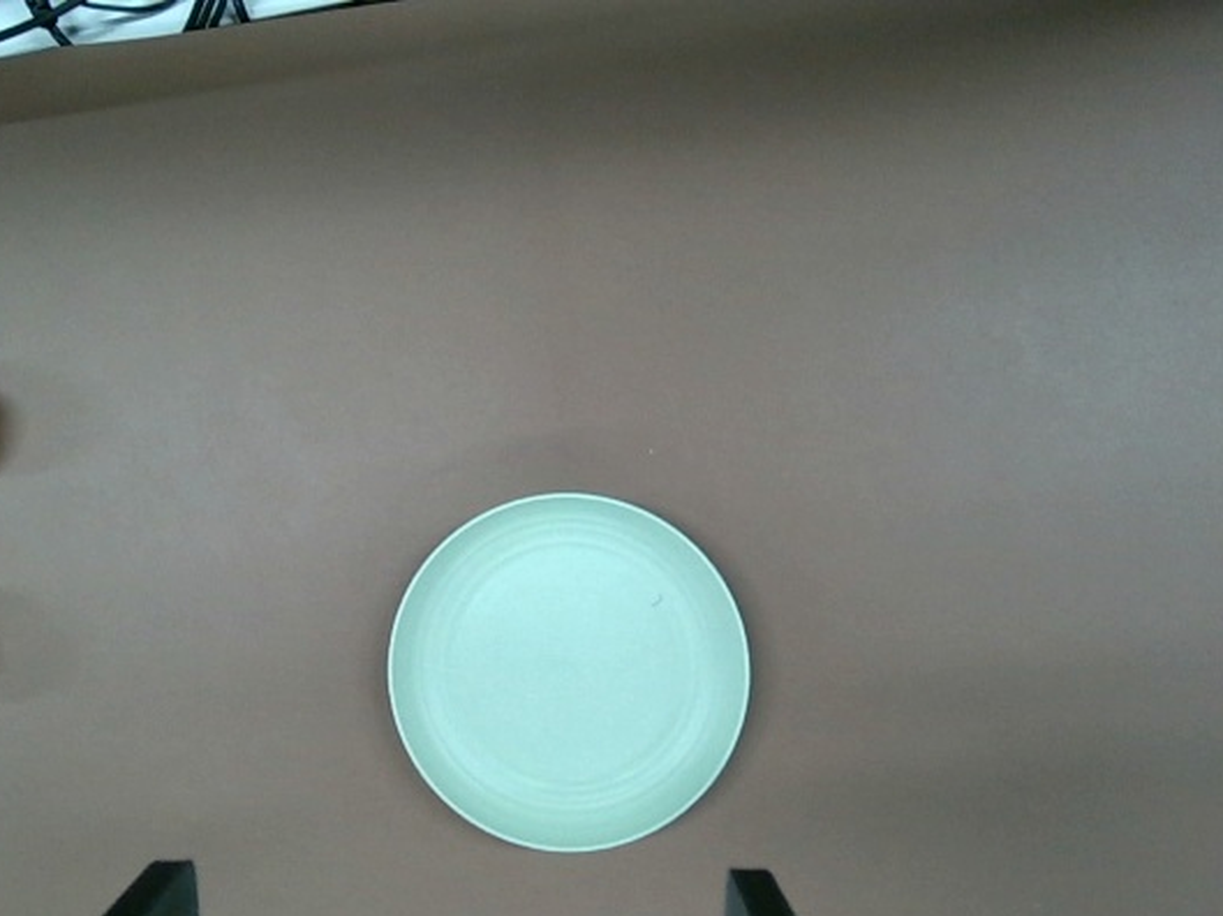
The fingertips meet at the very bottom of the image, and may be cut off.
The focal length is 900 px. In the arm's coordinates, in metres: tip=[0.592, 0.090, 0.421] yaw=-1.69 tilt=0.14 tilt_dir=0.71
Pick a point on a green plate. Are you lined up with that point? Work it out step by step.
Green plate: at (569, 671)
Where the gripper would land: (573, 637)
Error right in the picture: about -0.003 m
Error up in the picture: about -0.022 m
Picture right, in the arm's axes = (cos(yaw), sin(yaw)) = (cos(-1.69), sin(-1.69)) = (-0.119, -0.993)
Picture up, in the arm's axes = (-sin(yaw), cos(yaw)) = (0.993, -0.119)
Move = error right * picture right + error up * picture up = -0.003 * (-0.119, -0.993) + (-0.022) * (0.993, -0.119) = (-0.021, 0.006) m
New position = tip + move = (0.592, 0.090) + (-0.021, 0.006) = (0.571, 0.096) m
Distance to move = sqrt((-0.021)^2 + 0.006^2) = 0.022 m
Lined up (within 0.02 m)? 0.022 >= 0.02, so no
